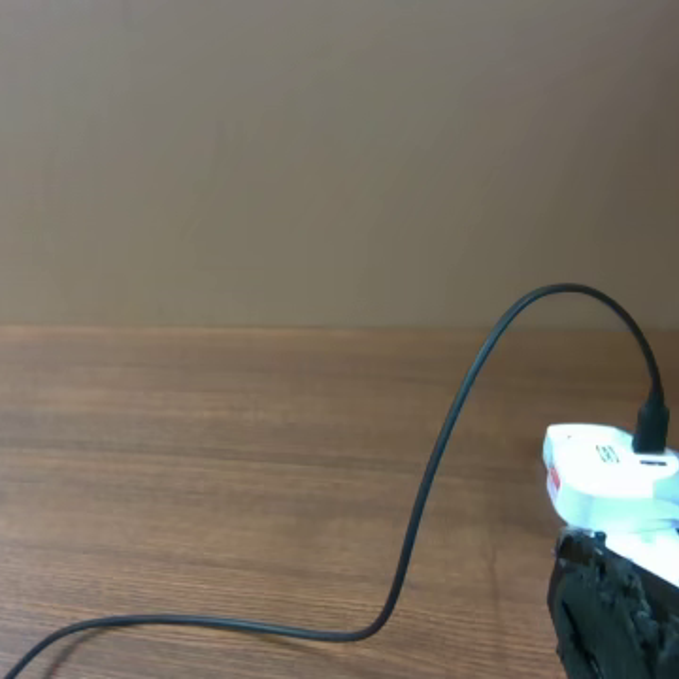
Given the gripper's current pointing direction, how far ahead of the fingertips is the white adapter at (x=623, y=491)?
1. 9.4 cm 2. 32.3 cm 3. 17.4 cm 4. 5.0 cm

3

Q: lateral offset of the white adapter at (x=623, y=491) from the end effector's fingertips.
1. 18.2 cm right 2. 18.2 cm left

1

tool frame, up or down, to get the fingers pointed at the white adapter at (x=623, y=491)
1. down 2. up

1

